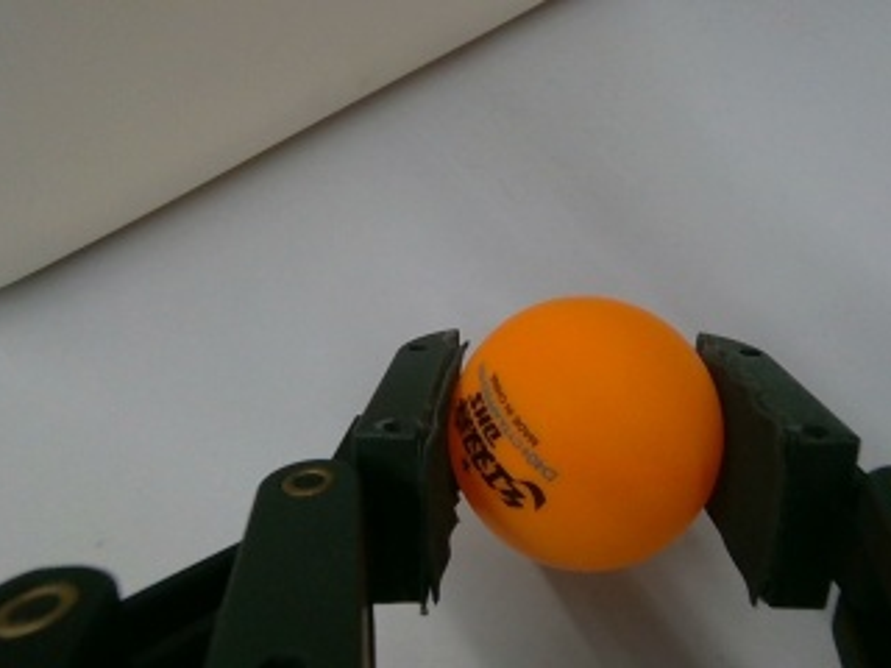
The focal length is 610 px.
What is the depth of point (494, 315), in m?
0.145
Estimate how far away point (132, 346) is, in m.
0.148
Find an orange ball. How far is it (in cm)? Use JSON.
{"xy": [586, 424], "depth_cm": 6.2}
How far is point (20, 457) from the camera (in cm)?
13.6
